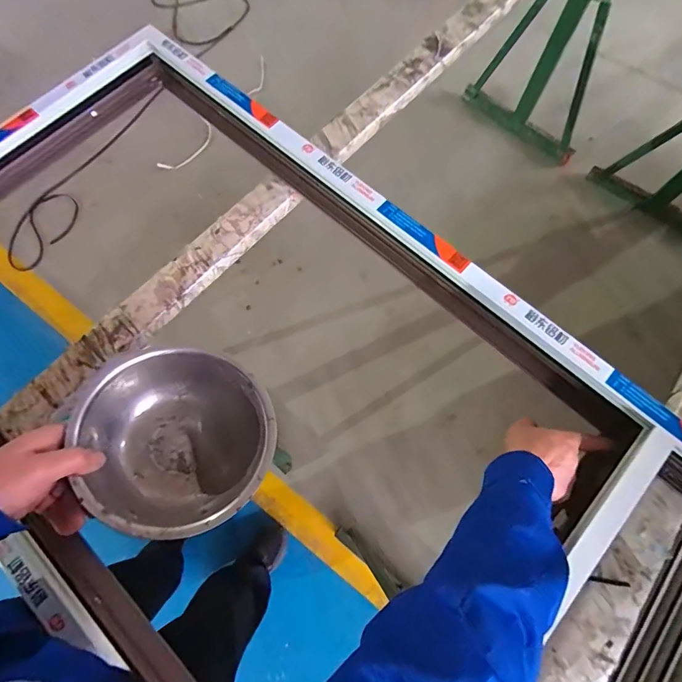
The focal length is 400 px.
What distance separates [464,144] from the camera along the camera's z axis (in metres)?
1.830

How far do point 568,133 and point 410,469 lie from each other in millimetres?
1400

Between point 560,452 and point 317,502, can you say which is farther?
point 317,502

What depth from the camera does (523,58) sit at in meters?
1.508

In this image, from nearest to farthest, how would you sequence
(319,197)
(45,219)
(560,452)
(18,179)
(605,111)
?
(560,452), (319,197), (18,179), (45,219), (605,111)

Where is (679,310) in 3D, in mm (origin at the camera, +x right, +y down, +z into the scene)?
(1191, -107, 1413)

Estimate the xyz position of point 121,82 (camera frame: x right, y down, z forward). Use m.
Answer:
(-0.399, -0.470, 0.731)

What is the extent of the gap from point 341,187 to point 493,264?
1.136m

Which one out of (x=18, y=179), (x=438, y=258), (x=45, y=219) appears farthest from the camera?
(x=45, y=219)

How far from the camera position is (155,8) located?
6.995 ft

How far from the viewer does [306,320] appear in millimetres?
1480

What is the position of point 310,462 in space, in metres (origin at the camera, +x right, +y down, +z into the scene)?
(-0.099, 0.394, 1.299)

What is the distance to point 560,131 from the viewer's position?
5.244ft

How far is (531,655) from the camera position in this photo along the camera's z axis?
0.989 feet

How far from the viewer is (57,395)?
589mm

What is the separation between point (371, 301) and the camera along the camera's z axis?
4.872 feet

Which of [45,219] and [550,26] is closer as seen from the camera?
[550,26]

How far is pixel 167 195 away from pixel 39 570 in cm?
156.3

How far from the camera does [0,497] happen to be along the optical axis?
1.084ft

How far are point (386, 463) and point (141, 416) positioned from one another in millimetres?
927

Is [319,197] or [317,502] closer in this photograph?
[319,197]

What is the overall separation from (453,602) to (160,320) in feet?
1.764

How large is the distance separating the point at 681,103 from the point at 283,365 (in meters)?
2.227
